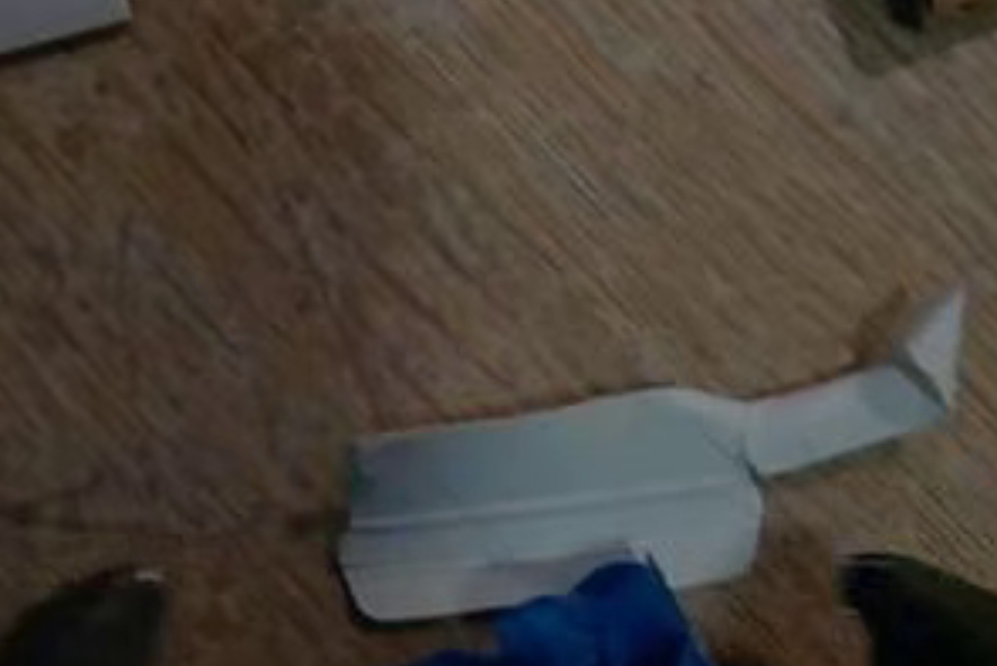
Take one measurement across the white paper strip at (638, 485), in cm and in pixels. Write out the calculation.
Physical span ~ 5.8 cm
Opposite edges: (341, 561), (950, 407)
Span in pixels = sqrt((950 - 341)**2 + (561 - 407)**2) = 628 px
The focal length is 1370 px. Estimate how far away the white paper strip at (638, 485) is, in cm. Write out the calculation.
Depth = focal length * physical span / span in pixels = 1370 * 5.8 / 628 = 12.7 cm
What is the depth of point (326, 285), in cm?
12.3
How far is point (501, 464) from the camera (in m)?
0.120
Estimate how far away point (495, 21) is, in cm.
12.9
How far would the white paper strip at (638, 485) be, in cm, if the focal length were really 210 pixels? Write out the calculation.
Depth = focal length * physical span / span in pixels = 210 * 5.8 / 628 = 1.9 cm
